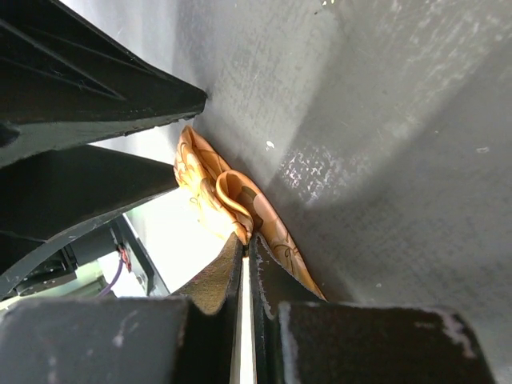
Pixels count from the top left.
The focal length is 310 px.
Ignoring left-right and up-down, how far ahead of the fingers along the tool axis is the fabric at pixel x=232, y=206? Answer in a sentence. The fabric lies ahead of the gripper tips, along the gripper axis, by 0.5 cm.
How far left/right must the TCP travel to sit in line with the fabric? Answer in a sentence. Compared with the fingertips, the fabric sits off to the side by 0.7 cm left.
